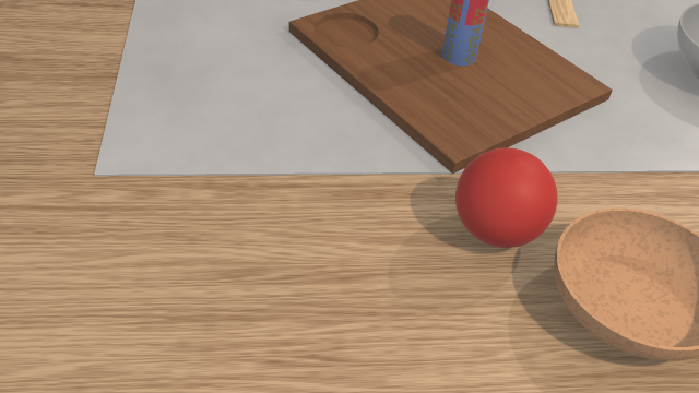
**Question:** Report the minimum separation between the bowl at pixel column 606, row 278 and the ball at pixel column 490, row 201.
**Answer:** About 9 mm.

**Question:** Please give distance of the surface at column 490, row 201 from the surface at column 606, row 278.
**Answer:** About 82 mm.

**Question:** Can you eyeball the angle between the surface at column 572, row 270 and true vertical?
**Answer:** About 56 degrees.

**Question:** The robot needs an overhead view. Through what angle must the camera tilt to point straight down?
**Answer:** About 46 degrees.

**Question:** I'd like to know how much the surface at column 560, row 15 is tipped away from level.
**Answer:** About 0 degrees.

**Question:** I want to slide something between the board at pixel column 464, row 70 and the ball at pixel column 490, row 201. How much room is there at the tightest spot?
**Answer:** About 27 mm.

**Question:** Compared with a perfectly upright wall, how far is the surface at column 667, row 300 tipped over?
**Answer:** About 90 degrees.

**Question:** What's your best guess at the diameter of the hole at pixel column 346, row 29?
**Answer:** About 50 mm.

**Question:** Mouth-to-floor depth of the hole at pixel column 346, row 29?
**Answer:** About 5 mm.

